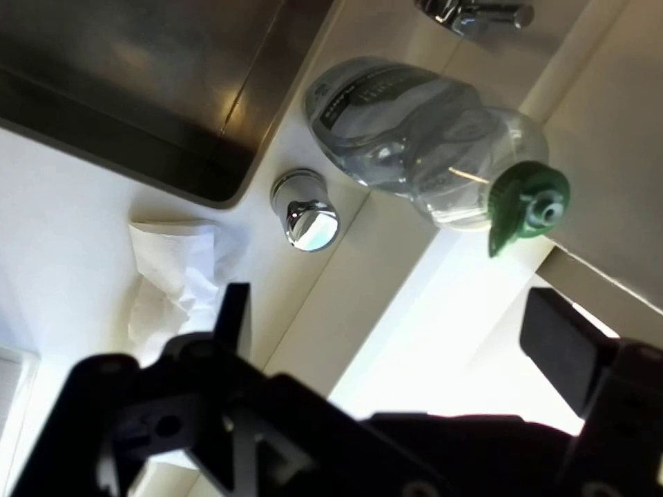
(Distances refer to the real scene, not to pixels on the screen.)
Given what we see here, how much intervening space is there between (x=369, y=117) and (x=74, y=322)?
0.29 metres

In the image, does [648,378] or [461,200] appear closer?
[648,378]

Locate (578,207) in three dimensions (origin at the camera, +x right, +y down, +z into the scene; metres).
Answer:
(0.136, -0.023, 0.292)

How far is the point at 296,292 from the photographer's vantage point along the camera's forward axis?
1.475 feet

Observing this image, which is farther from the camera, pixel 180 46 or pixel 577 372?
pixel 180 46

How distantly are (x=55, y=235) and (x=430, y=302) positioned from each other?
0.28 metres

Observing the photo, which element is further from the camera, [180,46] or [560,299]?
[180,46]

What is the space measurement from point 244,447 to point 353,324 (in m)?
0.29

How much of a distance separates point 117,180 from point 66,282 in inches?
3.66

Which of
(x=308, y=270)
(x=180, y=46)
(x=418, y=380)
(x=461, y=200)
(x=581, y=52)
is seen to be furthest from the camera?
(x=180, y=46)

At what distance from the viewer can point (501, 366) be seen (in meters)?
0.55

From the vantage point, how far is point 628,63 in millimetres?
297

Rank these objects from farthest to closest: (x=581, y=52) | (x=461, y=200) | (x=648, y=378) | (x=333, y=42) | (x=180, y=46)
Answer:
(x=180, y=46)
(x=333, y=42)
(x=581, y=52)
(x=461, y=200)
(x=648, y=378)

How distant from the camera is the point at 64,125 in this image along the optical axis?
412 mm

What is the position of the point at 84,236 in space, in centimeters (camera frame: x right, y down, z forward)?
(-18.4, -0.9, 36.6)

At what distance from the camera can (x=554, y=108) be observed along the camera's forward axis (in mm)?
326

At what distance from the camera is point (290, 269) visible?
0.44 meters

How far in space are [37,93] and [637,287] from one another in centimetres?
48.8

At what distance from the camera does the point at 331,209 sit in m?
0.36

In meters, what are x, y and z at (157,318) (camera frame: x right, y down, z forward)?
(-0.134, 0.054, 0.381)

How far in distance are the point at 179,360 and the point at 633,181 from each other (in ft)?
0.84

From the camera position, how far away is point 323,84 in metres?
0.34

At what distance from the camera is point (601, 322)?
35.1 centimetres
